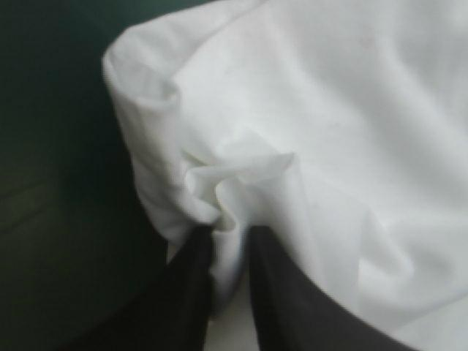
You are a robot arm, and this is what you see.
Straight-line range from the fingertips to the T-shirt near <330, 146>: 5 cm.
